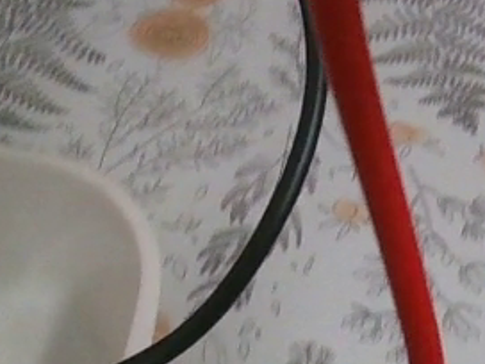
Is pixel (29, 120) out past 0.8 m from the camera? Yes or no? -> no
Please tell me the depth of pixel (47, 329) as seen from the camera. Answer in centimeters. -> Approximately 25.0 cm.
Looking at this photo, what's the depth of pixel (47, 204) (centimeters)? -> I'd say 22.8 cm.
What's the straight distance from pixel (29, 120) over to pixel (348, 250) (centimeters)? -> Close to 15.2 cm.
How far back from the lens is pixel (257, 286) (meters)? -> Depth: 0.268 m.
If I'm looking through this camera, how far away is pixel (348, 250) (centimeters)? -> It's about 28.0 cm away.
